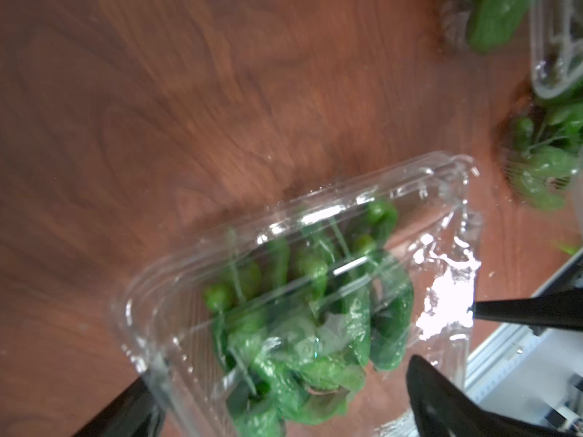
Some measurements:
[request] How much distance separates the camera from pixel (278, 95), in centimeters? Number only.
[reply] 11.6
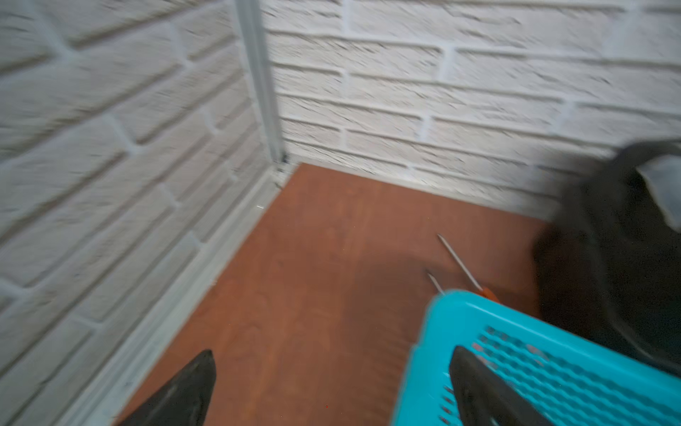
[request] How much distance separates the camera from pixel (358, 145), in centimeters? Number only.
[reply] 48.4
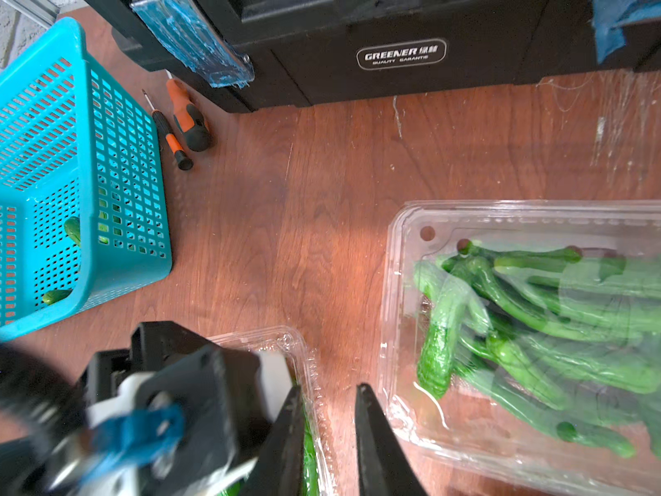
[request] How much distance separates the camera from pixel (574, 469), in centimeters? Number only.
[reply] 17.2
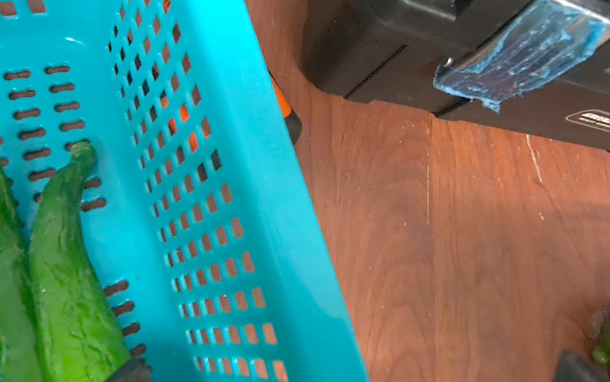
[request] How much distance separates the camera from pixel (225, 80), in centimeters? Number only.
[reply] 11.9
